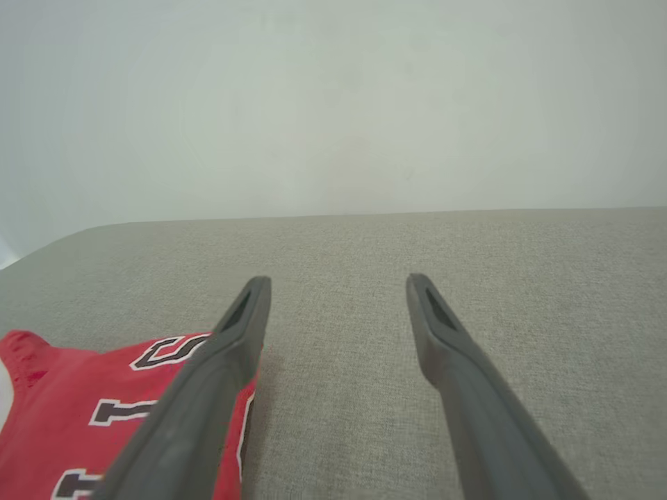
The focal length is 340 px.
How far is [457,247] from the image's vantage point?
1.034ft

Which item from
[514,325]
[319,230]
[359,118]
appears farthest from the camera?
[359,118]

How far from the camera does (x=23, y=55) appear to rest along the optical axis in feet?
2.211

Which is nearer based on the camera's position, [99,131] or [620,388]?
[620,388]

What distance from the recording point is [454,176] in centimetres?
54.3

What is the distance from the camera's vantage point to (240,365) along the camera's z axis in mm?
84

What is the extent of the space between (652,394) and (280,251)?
31.2cm

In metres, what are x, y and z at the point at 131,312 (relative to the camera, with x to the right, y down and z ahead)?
(-0.178, 0.055, 0.305)

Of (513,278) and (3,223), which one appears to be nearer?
(513,278)

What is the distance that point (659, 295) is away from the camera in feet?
0.702

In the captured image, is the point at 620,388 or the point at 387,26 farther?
the point at 387,26

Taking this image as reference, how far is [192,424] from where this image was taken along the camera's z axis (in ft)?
0.205

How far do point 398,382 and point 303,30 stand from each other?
52.0 centimetres

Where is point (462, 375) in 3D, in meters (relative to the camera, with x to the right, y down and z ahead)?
(0.028, 0.028, 0.072)

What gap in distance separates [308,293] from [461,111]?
0.382m

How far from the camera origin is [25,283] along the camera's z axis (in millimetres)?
407

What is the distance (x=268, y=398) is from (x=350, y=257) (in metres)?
0.163

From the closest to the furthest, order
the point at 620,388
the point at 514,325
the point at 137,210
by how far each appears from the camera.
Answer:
the point at 620,388
the point at 514,325
the point at 137,210

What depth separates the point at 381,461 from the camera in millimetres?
156

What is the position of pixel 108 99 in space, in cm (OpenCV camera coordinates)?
(-42.1, -28.1, 67.1)

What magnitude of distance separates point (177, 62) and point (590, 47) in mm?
612

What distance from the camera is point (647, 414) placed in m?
0.149

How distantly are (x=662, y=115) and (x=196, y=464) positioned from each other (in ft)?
2.029
